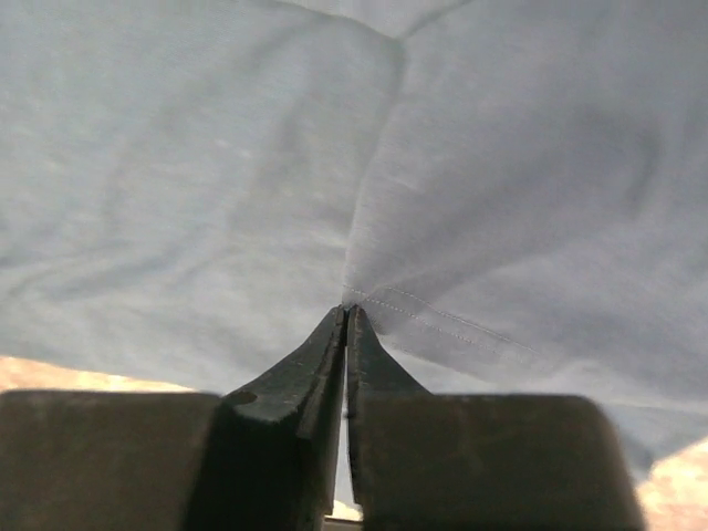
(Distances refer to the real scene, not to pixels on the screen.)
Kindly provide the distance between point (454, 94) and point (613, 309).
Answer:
4.9 inches
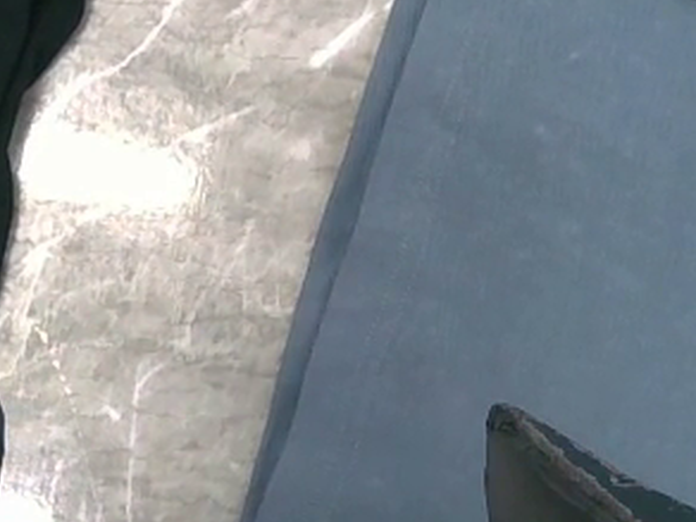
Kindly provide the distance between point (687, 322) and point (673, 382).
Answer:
0.8 inches
